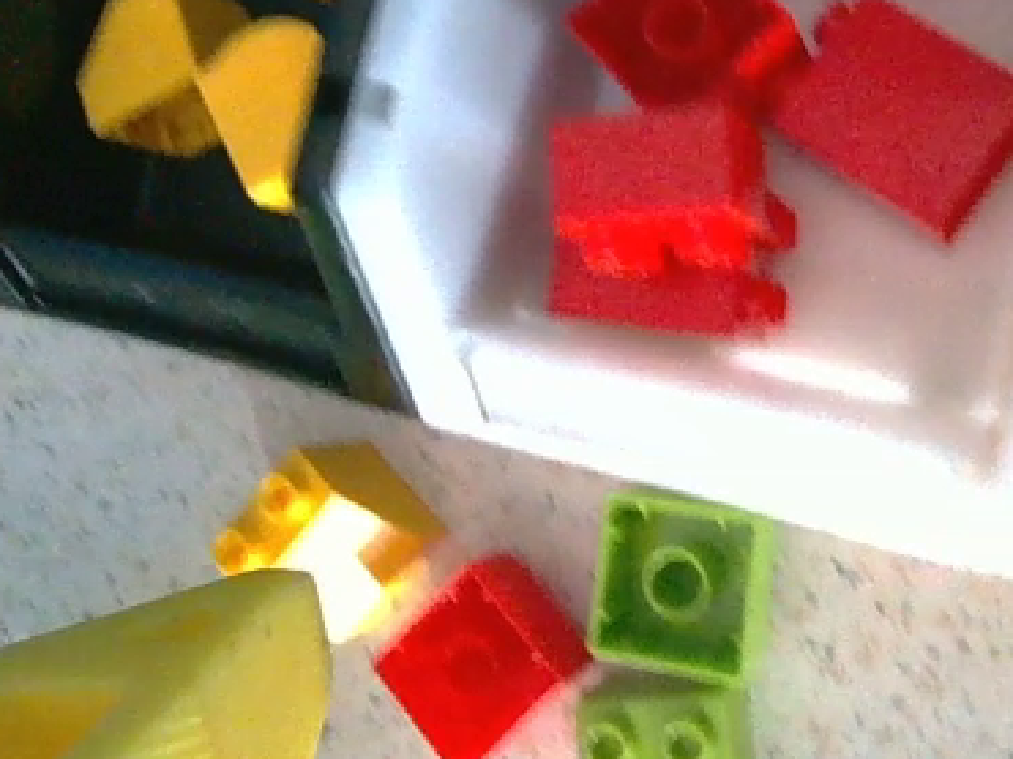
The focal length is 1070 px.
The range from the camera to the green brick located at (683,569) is 21.4cm.
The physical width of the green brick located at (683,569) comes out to 3.4cm.
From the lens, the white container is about 18.6cm away.
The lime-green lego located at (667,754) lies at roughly 20.4cm from the camera.
